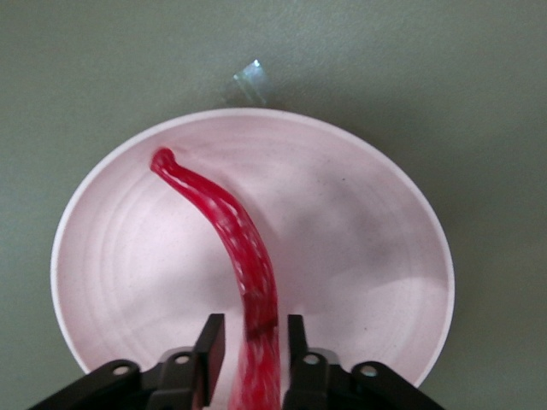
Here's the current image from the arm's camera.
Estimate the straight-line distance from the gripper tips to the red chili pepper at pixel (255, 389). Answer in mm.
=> 34 mm
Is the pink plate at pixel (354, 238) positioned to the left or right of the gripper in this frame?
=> right
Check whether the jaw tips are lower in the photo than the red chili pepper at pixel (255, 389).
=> no
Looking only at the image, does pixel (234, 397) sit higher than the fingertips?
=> no
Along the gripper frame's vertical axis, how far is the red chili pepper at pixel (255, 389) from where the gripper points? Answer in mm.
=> down: 33 mm
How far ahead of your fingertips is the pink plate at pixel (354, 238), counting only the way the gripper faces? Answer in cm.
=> 1.4 cm
